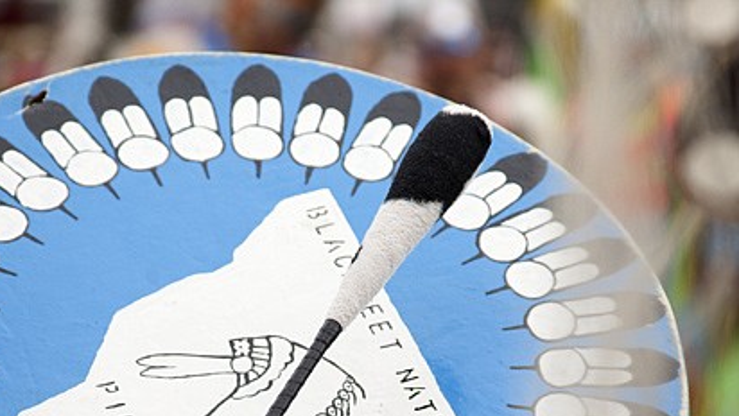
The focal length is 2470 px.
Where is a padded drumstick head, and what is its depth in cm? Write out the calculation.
Location: (442, 158)
Endpoints: (408, 199), (479, 113)
Apparent size = √((479 − 408)² + (199 − 113)²) = 112 px
Actual size ≈ 5.4 cm
Depth = focal length × actual size ÷ apparent size = 2470 × 5.4 ÷ 112 = 119.1 cm
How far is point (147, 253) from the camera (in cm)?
123.6
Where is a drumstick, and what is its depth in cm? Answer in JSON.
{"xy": [366, 273], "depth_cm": 116.3}
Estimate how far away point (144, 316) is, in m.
1.206
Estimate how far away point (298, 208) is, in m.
1.266
